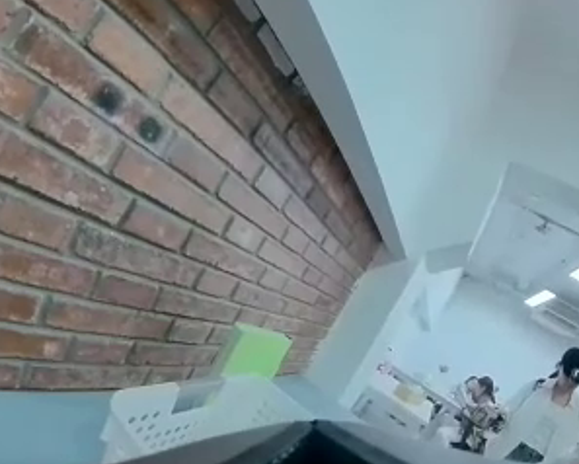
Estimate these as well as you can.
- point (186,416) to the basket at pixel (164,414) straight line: 0.04m.
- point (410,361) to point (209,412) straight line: 5.70m.
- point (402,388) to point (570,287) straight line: 3.85m.
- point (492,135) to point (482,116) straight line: 0.11m.
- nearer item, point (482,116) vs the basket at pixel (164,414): The basket at pixel (164,414).
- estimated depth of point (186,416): 0.29m.
